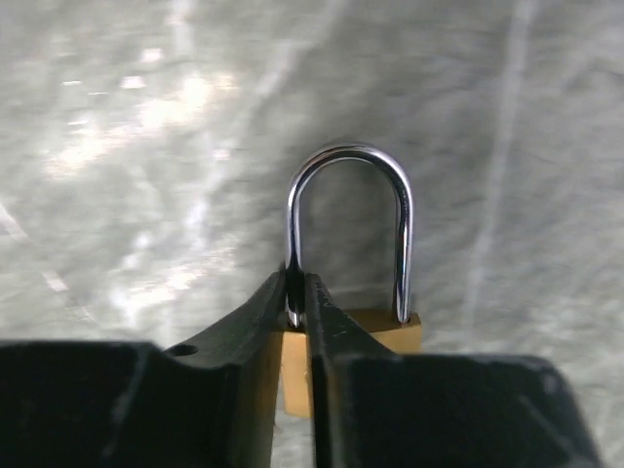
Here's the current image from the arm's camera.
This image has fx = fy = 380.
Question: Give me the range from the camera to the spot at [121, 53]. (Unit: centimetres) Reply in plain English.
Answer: The spot at [121, 53] appears at a camera distance of 12.0cm.

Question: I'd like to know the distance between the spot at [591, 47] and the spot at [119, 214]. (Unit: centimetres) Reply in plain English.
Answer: A string stretched from the spot at [591, 47] to the spot at [119, 214] would measure 17.2cm.

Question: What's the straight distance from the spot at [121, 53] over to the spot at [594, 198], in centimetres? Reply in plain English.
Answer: The vector from the spot at [121, 53] to the spot at [594, 198] has a length of 17.5cm.

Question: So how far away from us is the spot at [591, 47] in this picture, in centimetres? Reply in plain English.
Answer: The spot at [591, 47] sits 12.3cm from the camera.

